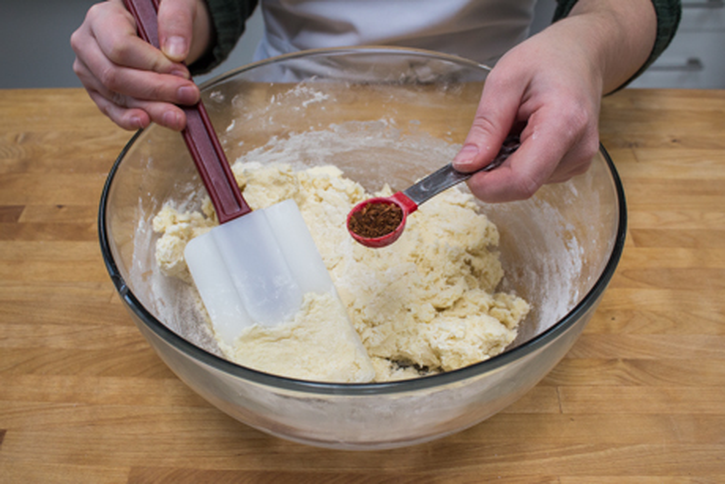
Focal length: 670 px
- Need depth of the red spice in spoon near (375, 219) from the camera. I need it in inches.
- Around 13.6 inches.
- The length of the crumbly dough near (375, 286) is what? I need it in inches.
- 8.6 inches or so.
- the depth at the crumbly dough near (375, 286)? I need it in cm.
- Depth: 38.5 centimeters.
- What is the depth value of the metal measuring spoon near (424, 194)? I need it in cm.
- Close to 33.7 centimeters.
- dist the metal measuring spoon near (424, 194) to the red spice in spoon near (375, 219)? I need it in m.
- Estimated: 0.029 meters.
